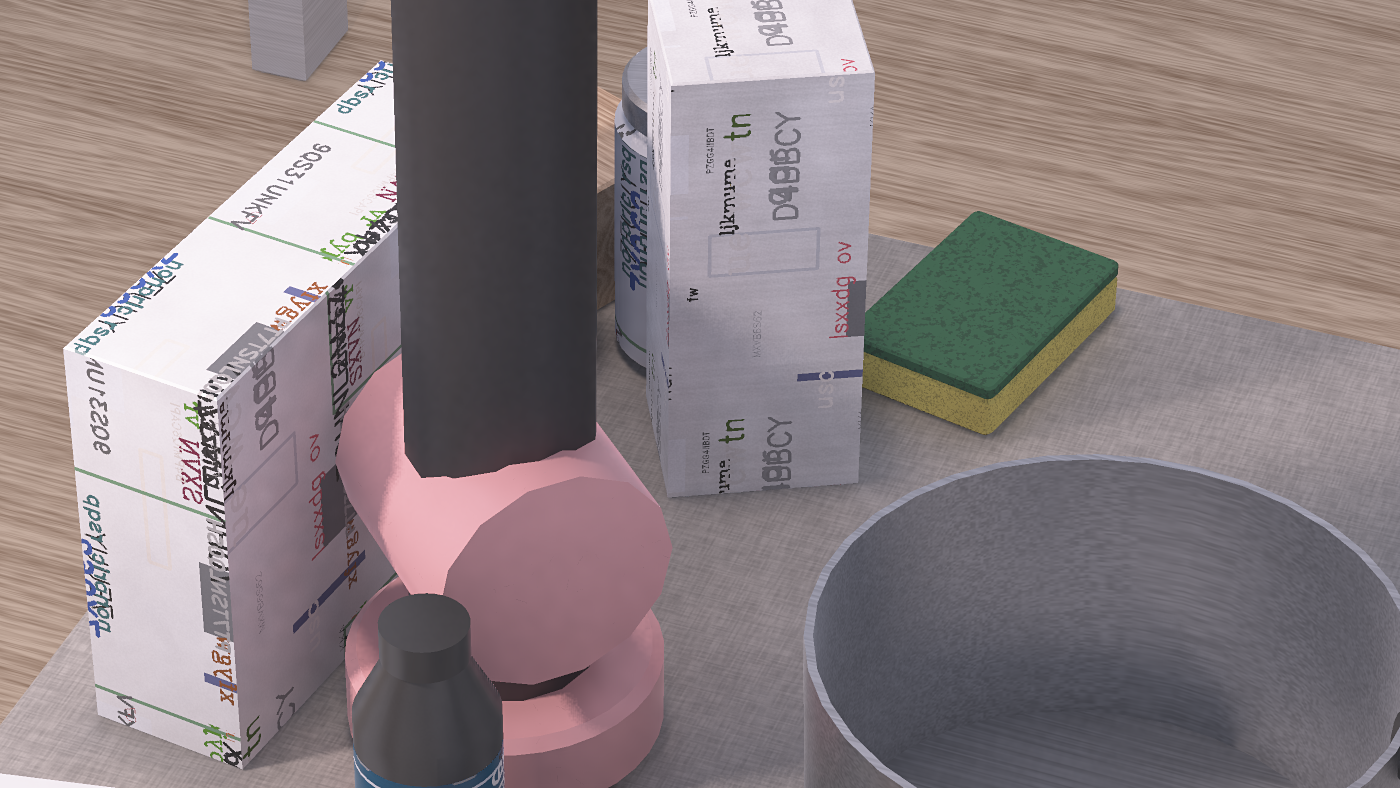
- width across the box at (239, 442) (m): 0.10
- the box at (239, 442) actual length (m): 0.20
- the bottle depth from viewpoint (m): 1.41
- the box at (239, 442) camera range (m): 1.46
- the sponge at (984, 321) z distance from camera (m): 1.71
